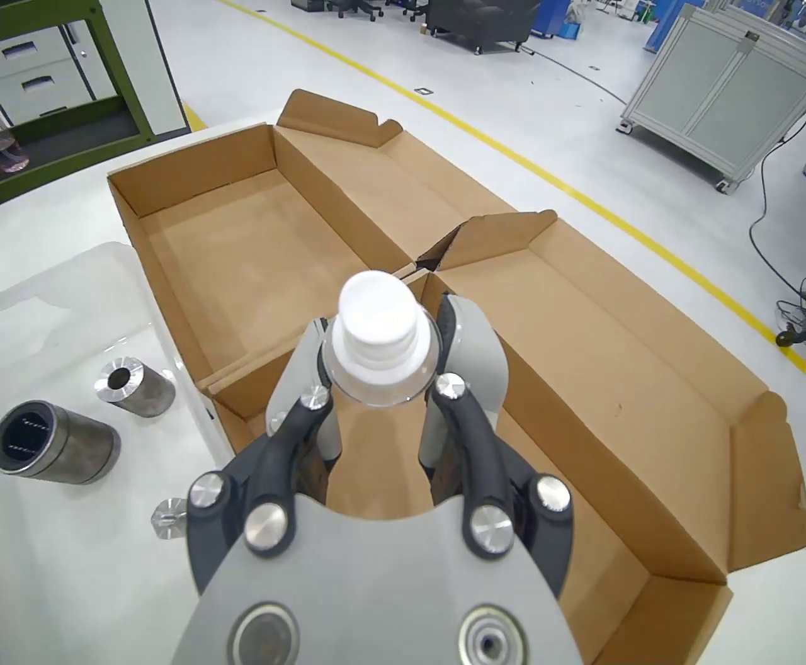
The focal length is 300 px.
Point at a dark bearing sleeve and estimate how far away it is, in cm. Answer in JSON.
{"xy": [56, 444], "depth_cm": 19.4}
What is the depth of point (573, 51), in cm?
353.7
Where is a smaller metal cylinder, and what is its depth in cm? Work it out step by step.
Location: (135, 385)
Opposite edges: (126, 410), (147, 366)
Size in pixels = √((147 - 126)² + (410 - 366)²) = 49 px
True size ≈ 3.9 cm
Depth = focal length · true size / size in pixels = 300 · 3.9 / 49 = 23.9 cm
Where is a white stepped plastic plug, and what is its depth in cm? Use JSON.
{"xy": [375, 308], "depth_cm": 8.4}
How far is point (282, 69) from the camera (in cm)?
216.9
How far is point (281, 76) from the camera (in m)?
2.09
